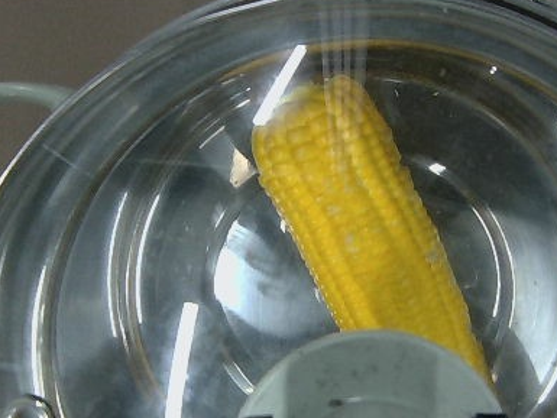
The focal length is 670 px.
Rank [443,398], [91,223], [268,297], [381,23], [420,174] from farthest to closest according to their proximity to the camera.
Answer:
[268,297] → [420,174] → [91,223] → [381,23] → [443,398]

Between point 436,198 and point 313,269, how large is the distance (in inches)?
2.86

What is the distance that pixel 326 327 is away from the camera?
0.301 m

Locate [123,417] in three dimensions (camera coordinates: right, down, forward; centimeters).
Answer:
(-5.9, 8.0, 26.1)

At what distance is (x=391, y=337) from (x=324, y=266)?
81 mm

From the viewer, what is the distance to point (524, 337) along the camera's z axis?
0.277m

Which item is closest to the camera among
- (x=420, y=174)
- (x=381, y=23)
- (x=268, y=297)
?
(x=381, y=23)

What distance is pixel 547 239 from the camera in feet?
0.893

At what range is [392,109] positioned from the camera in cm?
24.3

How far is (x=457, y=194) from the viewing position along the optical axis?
285mm

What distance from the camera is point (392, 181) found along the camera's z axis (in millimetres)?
232

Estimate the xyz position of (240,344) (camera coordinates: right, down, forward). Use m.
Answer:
(-0.017, 0.061, 0.303)

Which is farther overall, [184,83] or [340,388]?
[184,83]

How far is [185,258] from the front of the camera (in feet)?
0.974

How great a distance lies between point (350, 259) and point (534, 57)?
0.300ft

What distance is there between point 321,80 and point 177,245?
0.110 m

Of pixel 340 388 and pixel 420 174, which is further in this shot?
pixel 420 174

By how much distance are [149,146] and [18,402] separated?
0.299 ft

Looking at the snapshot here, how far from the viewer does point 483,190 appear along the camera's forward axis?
28.2 cm

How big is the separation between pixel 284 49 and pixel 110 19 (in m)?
0.148

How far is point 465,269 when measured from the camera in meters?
0.288

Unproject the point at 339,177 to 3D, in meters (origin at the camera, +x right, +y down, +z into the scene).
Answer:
(0.021, -0.011, 0.229)
